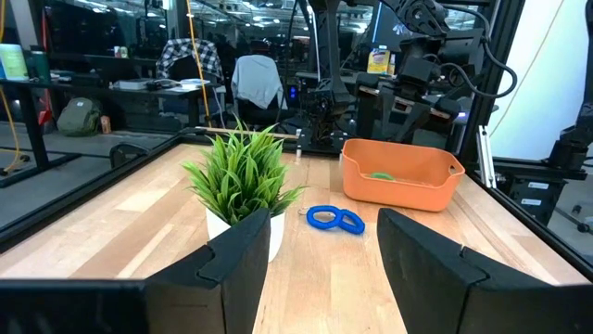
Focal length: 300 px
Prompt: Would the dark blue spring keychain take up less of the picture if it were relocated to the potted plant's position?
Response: No

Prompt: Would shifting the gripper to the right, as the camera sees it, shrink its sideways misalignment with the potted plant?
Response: No

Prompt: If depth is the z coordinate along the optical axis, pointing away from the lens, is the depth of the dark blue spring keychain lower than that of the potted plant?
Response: No

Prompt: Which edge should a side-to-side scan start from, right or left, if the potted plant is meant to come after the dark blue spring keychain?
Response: Right

